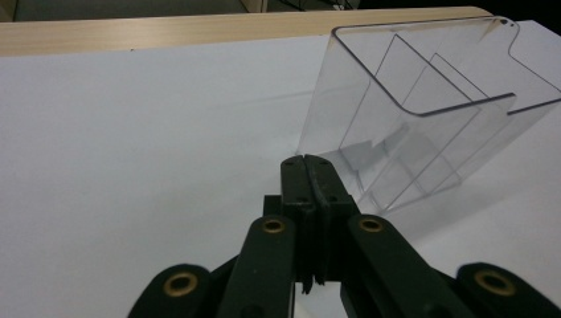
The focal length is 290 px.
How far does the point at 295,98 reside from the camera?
10.14 inches

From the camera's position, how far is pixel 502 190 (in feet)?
0.745

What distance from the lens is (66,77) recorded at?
0.228 m

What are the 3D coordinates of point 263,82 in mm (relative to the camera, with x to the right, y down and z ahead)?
(-14, -70, 264)

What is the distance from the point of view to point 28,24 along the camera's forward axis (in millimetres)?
296

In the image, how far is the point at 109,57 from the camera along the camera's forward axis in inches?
9.91

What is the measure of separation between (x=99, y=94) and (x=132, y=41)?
0.110m

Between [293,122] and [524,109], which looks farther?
[293,122]

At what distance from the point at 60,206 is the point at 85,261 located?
4.0cm

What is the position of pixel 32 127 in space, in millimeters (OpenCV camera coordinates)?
(-167, -21, 193)

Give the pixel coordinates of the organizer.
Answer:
(424, 113)

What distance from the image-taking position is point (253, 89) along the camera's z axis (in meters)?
0.256

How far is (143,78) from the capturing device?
0.794ft

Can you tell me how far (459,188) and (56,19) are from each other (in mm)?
1833

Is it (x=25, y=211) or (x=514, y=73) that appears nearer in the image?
(x=25, y=211)

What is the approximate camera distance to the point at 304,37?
328mm

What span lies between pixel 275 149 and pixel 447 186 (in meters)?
0.133

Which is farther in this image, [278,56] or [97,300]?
[278,56]
